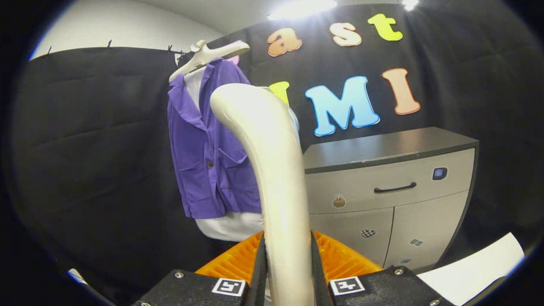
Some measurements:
depth diff the purple shirt @ (208, 156) - the garment steamer @ (273, 178)	0.46 m
depth diff the spot at (204, 34) - the spot at (408, 42)	1.63 m
depth diff the spot at (314, 66) - the white garment @ (231, 223)	0.33 m
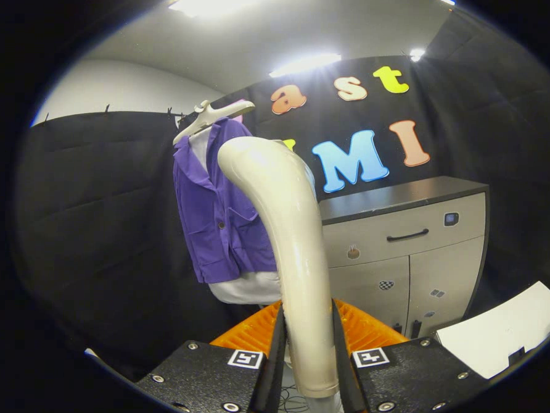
depth diff the grey cabinet @ (411, 244) - the spot at (274, 213)	0.28 m
depth diff the spot at (356, 233) - the cream garment steamer @ (290, 230)	0.34 m
depth diff the white garment @ (252, 288) - the spot at (391, 311)	0.17 m
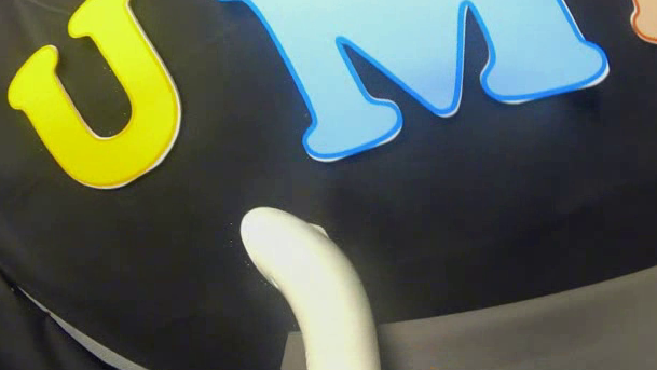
depth diff the black cloth wall @ (536, 179) - the spot at (507, 48)	0.06 m
depth diff the spot at (238, 46) - the spot at (501, 42)	0.06 m
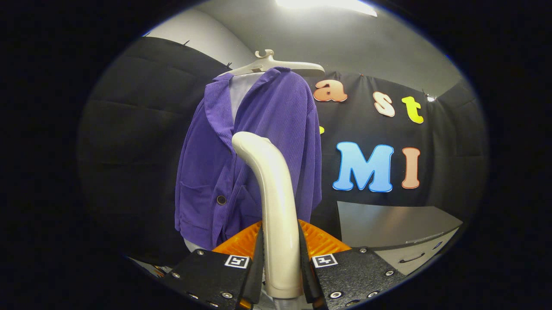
depth diff the spot at (295, 198) - the garment steamer @ (276, 206)	0.16 m
depth diff the spot at (322, 140) - the spot at (251, 190)	0.51 m
